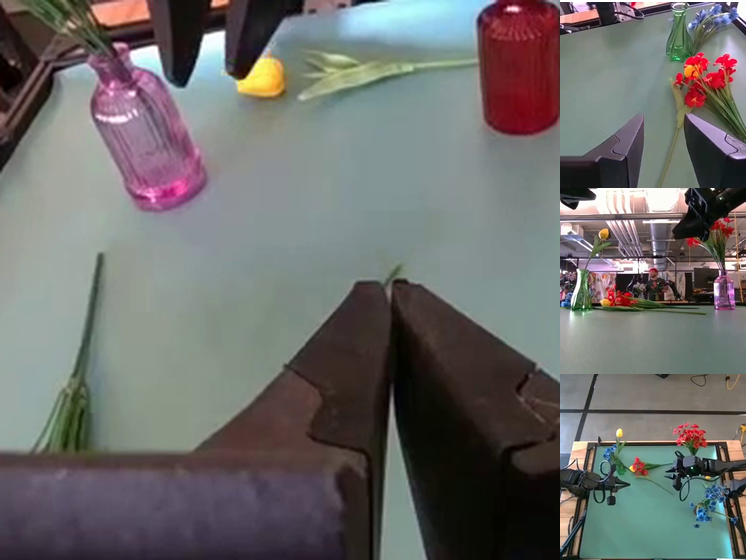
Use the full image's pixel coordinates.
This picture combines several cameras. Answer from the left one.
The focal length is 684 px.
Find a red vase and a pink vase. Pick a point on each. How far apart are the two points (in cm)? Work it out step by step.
Red vase: pixel (521, 55), depth ≈ 47.5 cm
Pink vase: pixel (148, 129), depth ≈ 49.9 cm
Difference in the image plane ≈ 27.0 cm
Depth difference = 49.9 − 47.5 = 2.4 cm
Distance = √(difference in the image plane² + depth difference²) = √(27.0² + 2.4²) = 27.1 cm
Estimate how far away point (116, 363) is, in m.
0.43
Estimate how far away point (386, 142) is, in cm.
54.1
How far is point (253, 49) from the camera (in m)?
0.28
